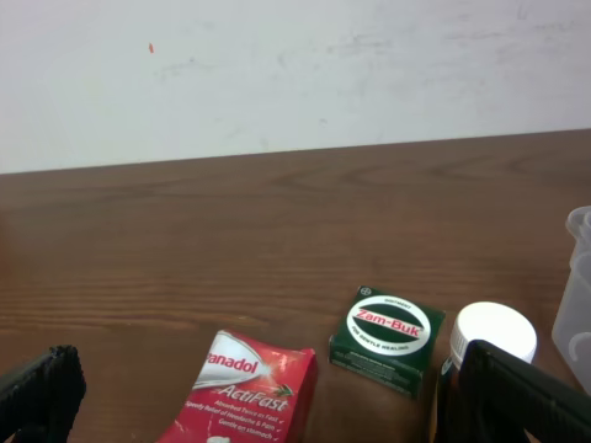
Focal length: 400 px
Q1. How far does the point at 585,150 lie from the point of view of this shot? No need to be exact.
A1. 55 centimetres

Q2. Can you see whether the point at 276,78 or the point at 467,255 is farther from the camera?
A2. the point at 276,78

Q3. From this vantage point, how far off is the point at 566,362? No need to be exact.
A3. 28 centimetres

